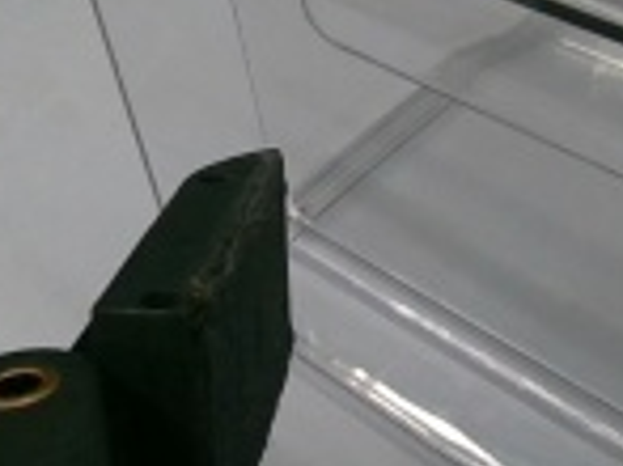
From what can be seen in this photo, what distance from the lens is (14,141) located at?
270 mm

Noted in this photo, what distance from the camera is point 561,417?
0.606 ft

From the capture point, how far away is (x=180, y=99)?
0.574ft

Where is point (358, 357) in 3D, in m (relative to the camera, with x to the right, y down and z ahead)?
(0.011, 0.027, 0.202)

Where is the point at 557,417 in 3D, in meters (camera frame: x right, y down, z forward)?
(0.050, 0.038, 0.185)

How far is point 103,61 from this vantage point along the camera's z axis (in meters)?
0.293

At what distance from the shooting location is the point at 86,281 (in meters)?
0.229

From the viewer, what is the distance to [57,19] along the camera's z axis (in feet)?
1.025

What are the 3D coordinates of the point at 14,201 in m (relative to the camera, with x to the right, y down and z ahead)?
(-0.076, -0.009, 0.252)

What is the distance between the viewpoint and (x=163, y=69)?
0.170 m

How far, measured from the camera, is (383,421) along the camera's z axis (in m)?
0.191

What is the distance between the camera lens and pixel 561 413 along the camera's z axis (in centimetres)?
18.6
